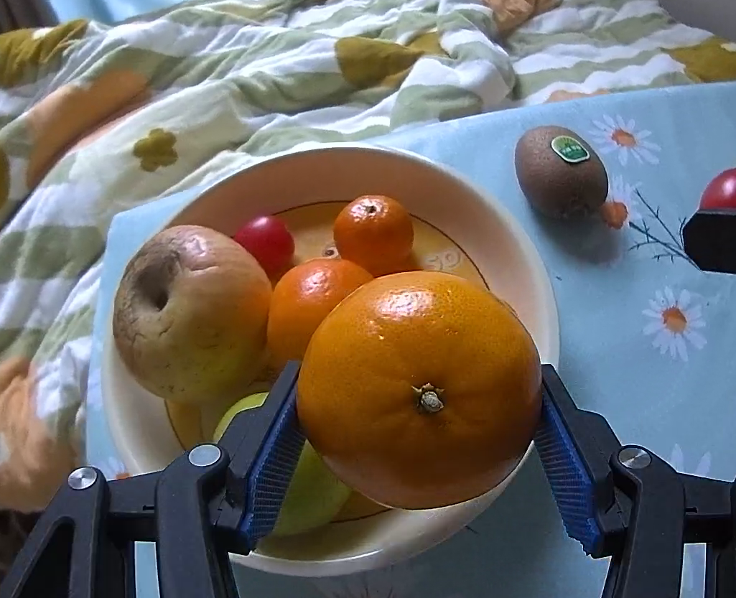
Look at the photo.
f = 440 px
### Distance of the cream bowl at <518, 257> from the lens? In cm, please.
The depth is 18.1 cm.

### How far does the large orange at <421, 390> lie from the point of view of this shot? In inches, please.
Roughly 3.3 in.

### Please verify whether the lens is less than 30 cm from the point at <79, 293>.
no

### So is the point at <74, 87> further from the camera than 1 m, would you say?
no

